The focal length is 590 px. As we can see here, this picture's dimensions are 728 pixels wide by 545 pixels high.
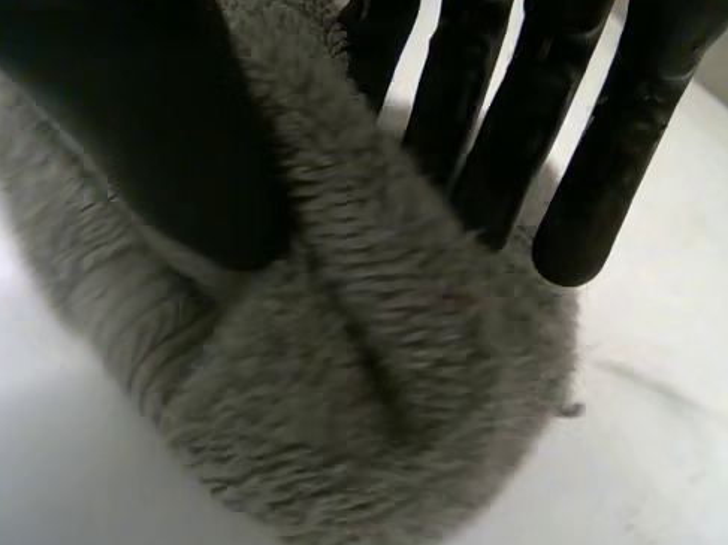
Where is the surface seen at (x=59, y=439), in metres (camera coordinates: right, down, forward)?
(-0.058, 0.032, 0.114)

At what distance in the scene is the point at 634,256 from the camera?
10.20 inches

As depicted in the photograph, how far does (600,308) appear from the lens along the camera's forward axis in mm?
218

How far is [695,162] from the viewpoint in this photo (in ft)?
1.29

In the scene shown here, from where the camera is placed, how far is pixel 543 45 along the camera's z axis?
0.12 m

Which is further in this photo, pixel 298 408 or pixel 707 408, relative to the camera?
pixel 707 408

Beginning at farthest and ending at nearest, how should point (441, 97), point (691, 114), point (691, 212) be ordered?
point (691, 114) → point (691, 212) → point (441, 97)

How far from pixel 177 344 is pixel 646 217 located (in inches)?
10.21

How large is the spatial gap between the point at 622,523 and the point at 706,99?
21.55 inches

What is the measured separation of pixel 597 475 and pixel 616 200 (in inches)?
3.28

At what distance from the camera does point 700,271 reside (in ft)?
0.92

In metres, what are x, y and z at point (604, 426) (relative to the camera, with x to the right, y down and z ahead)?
(0.073, 0.047, 0.176)

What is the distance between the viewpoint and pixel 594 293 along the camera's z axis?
224mm

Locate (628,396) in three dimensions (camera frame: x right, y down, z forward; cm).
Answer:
(8.8, 4.1, 19.1)

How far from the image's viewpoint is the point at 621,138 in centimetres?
11.7

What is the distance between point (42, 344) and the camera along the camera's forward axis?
0.12 metres

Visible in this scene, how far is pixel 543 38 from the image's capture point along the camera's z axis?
0.404 feet

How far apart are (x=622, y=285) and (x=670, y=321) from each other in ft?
0.08

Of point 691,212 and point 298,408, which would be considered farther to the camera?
point 691,212

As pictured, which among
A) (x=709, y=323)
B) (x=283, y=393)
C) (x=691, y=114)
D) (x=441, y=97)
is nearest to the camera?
(x=283, y=393)

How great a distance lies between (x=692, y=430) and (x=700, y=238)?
0.15m

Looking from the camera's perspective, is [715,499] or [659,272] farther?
[659,272]
